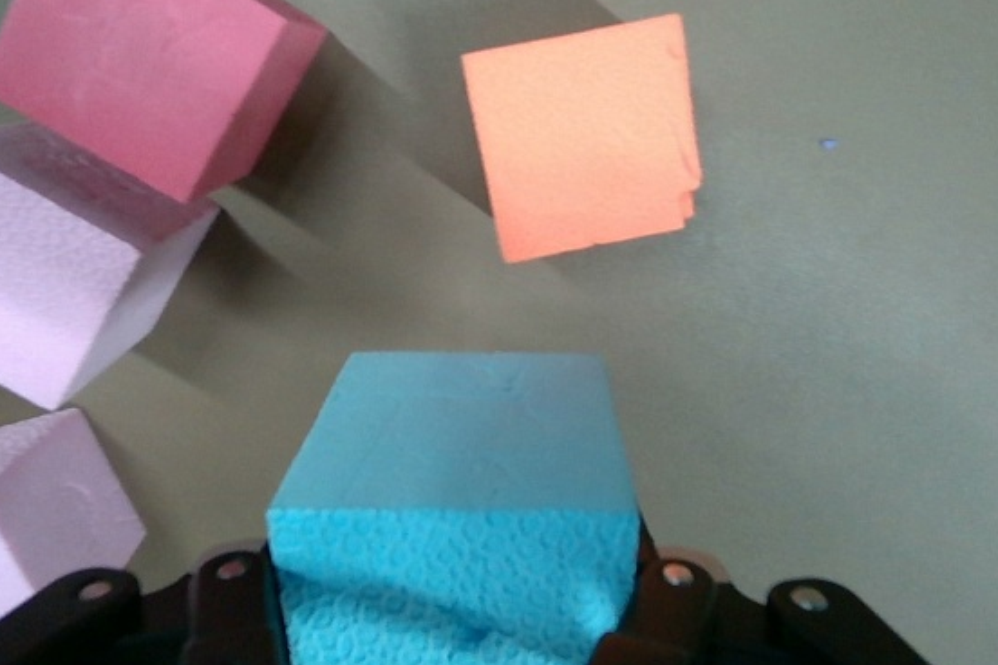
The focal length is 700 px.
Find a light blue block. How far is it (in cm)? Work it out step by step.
Location: (456, 510)
Endpoints: (268, 521), (637, 521)
Size in pixels = 637 - 268 = 369 px
True size ≈ 6.0 cm
Distance = focal length * true size / size in pixels = 700 * 6.0 / 369 = 11.4 cm
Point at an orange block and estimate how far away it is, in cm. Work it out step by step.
Location: (584, 116)
Endpoints: (483, 159), (694, 117)
Size in pixels = sqrt((694 - 483)^2 + (159 - 117)^2) = 215 px
True size ≈ 5.9 cm
Distance = focal length * true size / size in pixels = 700 * 5.9 / 215 = 19.2 cm
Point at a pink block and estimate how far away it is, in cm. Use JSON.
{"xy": [138, 47], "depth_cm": 18.3}
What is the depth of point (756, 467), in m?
0.296
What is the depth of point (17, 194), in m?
0.188
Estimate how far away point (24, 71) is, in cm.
18.3
